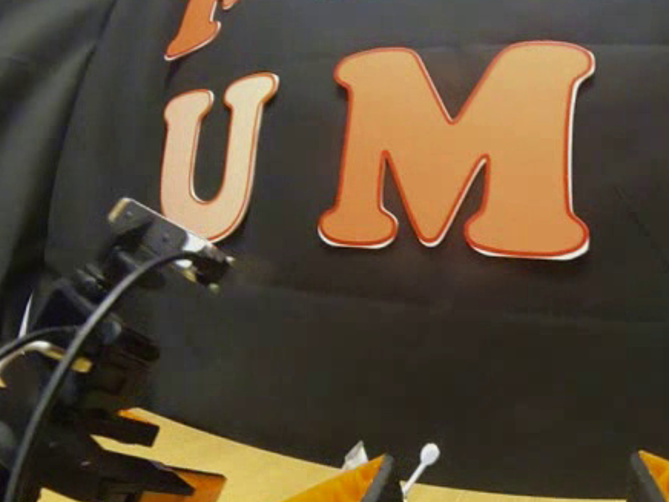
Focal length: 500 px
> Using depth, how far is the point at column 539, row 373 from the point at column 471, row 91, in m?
Around 0.416 m
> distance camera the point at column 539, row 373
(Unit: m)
Around 0.540 m
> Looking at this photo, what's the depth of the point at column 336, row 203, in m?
Around 0.681 m
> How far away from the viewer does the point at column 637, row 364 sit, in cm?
Around 47.7 cm
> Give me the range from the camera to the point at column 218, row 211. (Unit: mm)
Around 807 mm
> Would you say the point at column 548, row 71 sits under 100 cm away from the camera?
Yes
